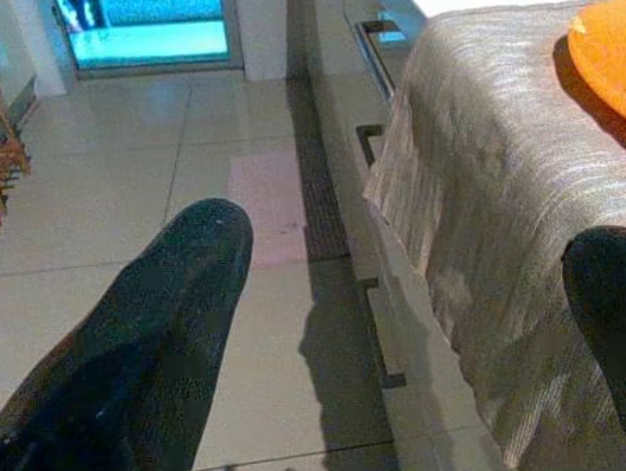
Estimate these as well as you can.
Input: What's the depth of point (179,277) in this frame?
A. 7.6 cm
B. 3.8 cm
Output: A. 7.6 cm
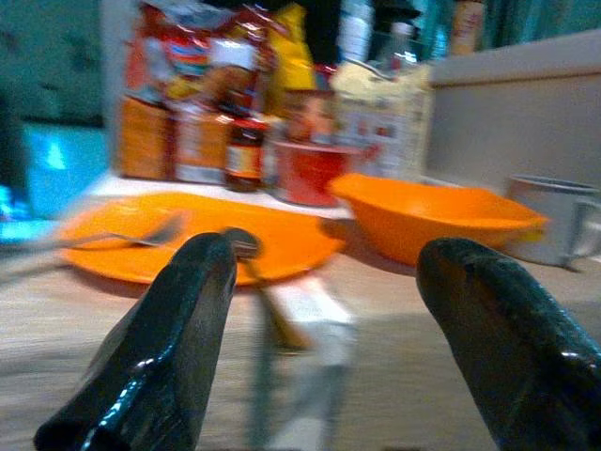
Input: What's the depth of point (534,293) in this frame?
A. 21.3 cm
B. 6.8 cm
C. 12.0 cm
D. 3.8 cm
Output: B. 6.8 cm
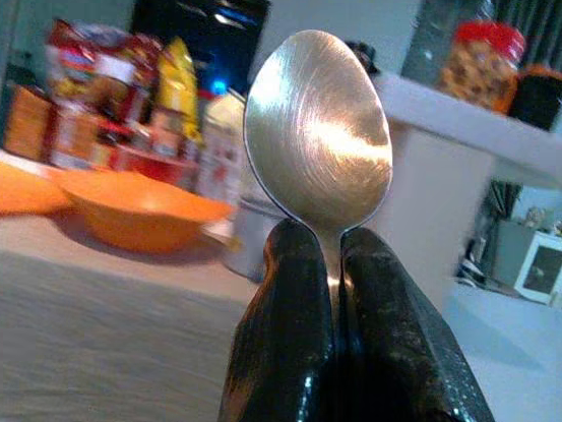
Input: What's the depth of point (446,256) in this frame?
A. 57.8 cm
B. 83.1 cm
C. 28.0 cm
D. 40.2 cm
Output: D. 40.2 cm
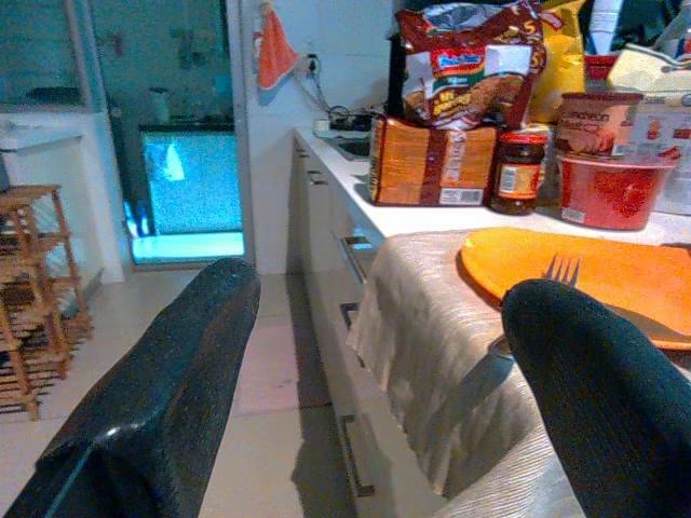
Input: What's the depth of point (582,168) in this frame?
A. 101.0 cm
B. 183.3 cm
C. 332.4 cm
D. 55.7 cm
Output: D. 55.7 cm
